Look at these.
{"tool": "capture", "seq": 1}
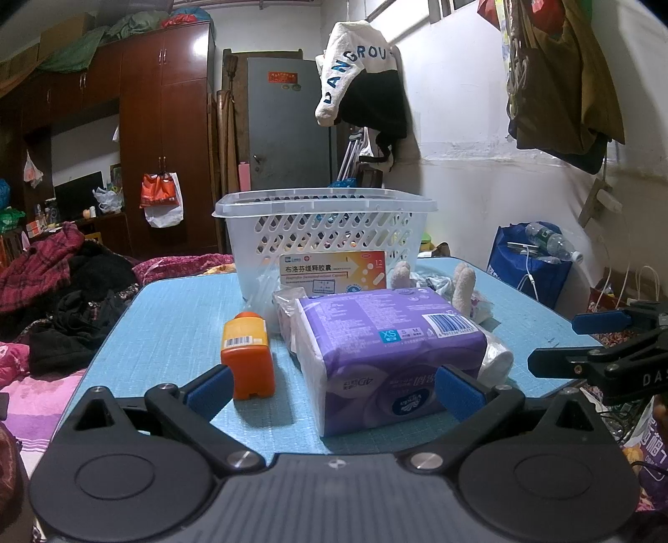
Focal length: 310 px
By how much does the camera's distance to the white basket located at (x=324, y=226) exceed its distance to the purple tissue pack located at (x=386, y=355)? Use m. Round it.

About 0.18 meters.

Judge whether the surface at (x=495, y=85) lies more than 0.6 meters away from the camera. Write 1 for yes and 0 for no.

1

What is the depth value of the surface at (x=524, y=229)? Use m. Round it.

About 0.78 meters.

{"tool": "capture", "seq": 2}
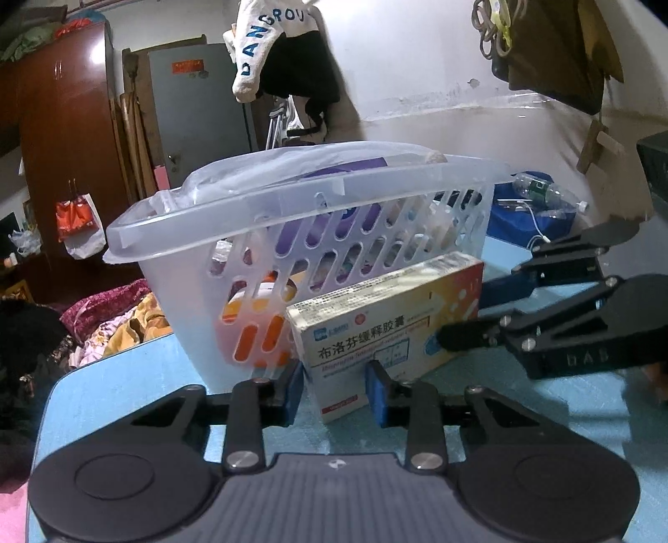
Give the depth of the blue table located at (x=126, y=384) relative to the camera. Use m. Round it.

About 0.21 meters.

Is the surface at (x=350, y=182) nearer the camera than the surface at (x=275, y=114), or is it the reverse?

The surface at (x=350, y=182).

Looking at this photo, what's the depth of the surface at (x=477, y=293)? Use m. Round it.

About 0.19 meters.

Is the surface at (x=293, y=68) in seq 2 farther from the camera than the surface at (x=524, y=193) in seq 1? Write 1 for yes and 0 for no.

1

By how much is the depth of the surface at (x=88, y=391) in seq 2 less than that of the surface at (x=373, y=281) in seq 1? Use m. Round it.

0.15 meters.

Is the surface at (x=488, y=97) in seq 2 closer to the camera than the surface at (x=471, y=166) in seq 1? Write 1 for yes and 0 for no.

1

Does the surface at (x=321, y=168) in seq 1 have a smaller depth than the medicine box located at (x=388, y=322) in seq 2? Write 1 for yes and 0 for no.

0

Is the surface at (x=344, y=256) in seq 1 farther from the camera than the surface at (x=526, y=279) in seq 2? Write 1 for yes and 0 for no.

1

